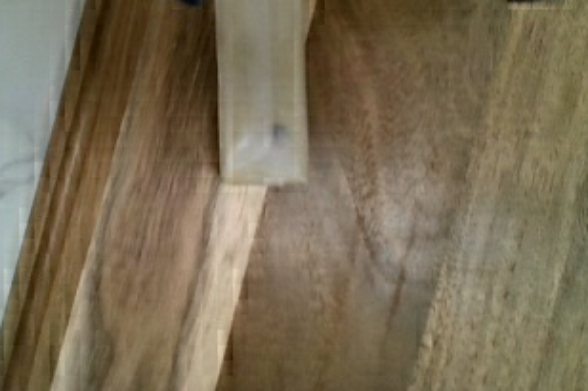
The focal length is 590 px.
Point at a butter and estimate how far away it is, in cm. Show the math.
Position in the image: (260, 56)
Endpoints: (218, 59), (304, 59)
Span in pixels = 304 − 218 = 86 px
True span ≈ 3.0 cm
Distance = focal length × true span ÷ span in pixels = 590 × 3.0 ÷ 86 = 20.6 cm
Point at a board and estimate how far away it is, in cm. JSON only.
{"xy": [394, 248], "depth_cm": 23.3}
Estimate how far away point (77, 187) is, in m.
0.24
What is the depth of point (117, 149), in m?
0.24
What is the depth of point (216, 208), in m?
0.24
